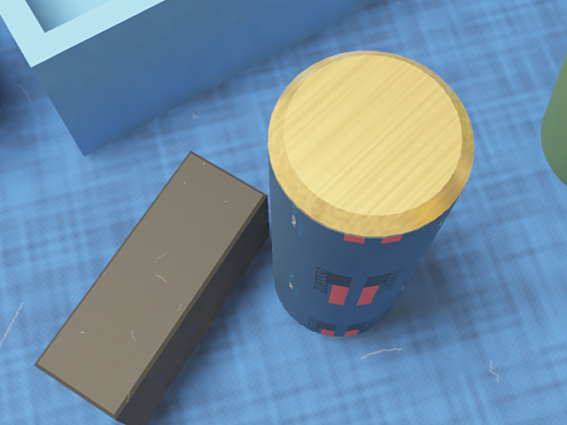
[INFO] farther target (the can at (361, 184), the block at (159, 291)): The block.
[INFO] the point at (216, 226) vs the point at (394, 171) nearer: The point at (394, 171).
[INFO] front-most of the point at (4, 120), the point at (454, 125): The point at (454, 125).
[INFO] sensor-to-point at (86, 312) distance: 10.2 inches.
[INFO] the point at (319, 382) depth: 11.8 inches.
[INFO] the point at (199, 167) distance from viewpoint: 11.0 inches.
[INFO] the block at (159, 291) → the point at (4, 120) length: 5.2 inches.
